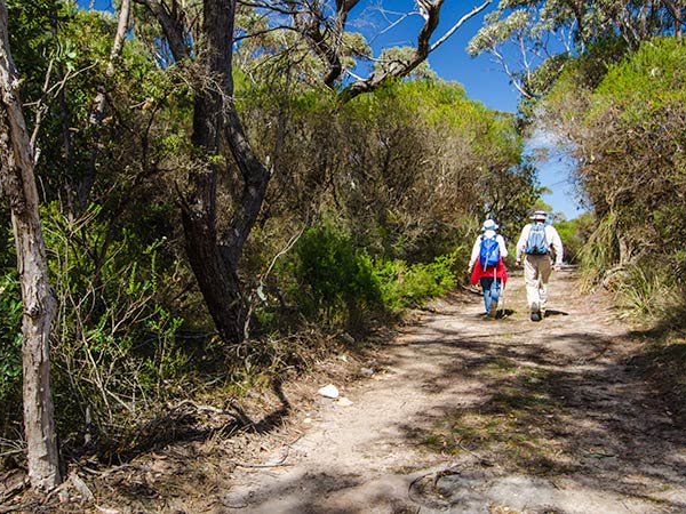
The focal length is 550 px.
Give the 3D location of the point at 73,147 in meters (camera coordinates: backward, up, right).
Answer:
(-4.42, 0.89, -2.21)

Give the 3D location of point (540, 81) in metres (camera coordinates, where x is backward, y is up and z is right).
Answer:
(-27.03, 8.41, 9.42)

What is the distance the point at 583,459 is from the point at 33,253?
11.7 feet

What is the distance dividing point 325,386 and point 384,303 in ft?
11.7

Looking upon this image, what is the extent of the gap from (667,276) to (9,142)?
8659mm

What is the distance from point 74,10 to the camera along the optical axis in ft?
14.9

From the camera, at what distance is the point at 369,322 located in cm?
806

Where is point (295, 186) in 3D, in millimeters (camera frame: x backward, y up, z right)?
(-11449, 1460, -992)

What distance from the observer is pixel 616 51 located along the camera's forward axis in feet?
53.8

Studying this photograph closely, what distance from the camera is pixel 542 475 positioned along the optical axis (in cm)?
351

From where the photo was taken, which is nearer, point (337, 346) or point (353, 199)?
point (337, 346)

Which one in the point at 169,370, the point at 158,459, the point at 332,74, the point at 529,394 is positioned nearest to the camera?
the point at 158,459

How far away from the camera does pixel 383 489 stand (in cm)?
340

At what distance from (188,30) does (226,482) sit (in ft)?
16.7

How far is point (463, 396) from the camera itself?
5189 millimetres

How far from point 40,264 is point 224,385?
233 cm

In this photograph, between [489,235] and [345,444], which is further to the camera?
[489,235]

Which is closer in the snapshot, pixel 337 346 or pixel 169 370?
pixel 169 370

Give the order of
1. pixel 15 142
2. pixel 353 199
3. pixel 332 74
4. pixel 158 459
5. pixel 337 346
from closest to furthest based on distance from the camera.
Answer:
pixel 15 142, pixel 158 459, pixel 337 346, pixel 332 74, pixel 353 199

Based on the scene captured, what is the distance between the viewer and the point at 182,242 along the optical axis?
7359 mm

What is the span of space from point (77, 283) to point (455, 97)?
1289 centimetres

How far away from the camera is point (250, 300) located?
548cm

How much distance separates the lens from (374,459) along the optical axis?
3909 millimetres
